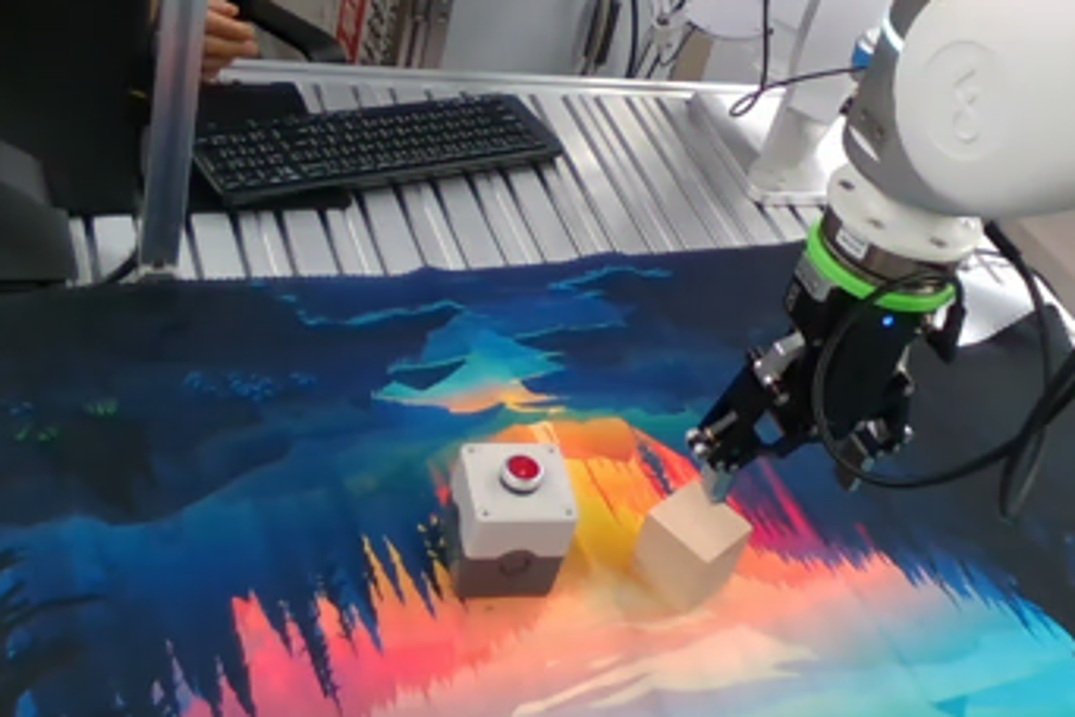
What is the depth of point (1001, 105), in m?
0.541
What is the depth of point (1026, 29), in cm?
53.1
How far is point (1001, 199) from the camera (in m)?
0.557
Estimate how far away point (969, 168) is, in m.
0.559
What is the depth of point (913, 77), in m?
0.574
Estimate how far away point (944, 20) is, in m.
0.559
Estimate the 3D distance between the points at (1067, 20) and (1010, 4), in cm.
2.6
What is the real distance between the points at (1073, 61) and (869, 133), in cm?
23.4
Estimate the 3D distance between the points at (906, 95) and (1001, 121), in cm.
4.9
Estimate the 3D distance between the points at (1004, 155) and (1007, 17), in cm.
5.2
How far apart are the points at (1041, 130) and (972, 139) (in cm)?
3.2
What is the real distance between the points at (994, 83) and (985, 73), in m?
0.006
